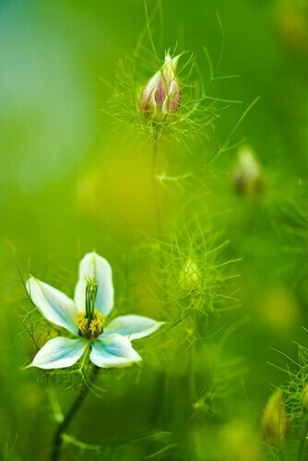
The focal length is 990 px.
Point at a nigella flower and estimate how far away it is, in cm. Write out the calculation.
Location: (88, 321)
Endpoints: (30, 277), (139, 360)
Apparent size = √((139 - 30)² + (360 - 277)²) = 137 px
Actual size ≈ 4.2 cm
Distance = focal length · actual size / apparent size = 990 · 4.2 / 137 = 30.4 cm
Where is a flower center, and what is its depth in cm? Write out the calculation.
Location: (90, 314)
Endpoints: (89, 338), (90, 278)
Apparent size = √((90 - 89)² + (338 - 278)²) = 60 px
Actual size ≈ 1.8 cm
Distance = focal length · actual size / apparent size = 990 · 1.8 / 60 = 29.7 cm
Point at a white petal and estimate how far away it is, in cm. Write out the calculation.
Location: (101, 279)
Endpoints: (92, 253), (100, 313)
Apparent size = √((100 - 92)² + (313 - 253)²) = 61 px
Actual size ≈ 1.9 cm
Distance = focal length · actual size / apparent size = 990 · 1.9 / 61 = 30.8 cm
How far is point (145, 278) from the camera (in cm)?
34.8
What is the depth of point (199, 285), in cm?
31.5
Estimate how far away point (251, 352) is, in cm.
40.0
